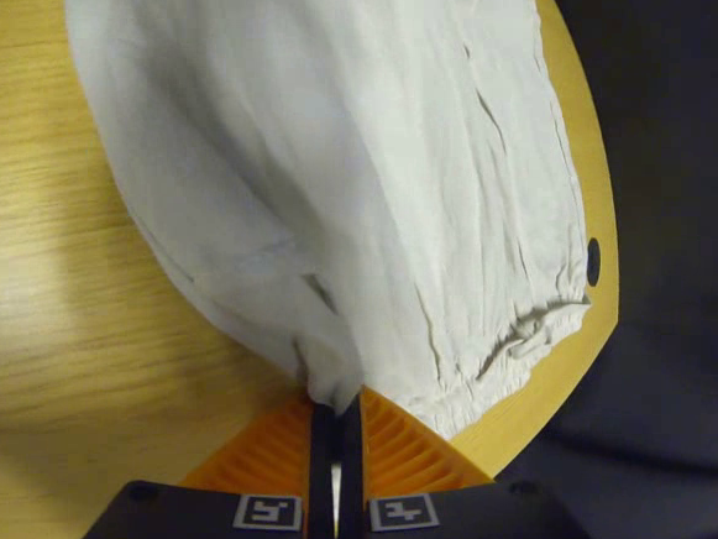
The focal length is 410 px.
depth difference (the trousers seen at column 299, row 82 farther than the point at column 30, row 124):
4.6cm.
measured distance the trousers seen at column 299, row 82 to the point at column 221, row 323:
9.2cm.
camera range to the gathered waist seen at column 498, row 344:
20.3cm.
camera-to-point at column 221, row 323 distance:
11.3cm.
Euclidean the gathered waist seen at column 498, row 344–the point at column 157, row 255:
17.4cm.
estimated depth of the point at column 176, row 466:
10.4cm.
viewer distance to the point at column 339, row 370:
12.9cm.
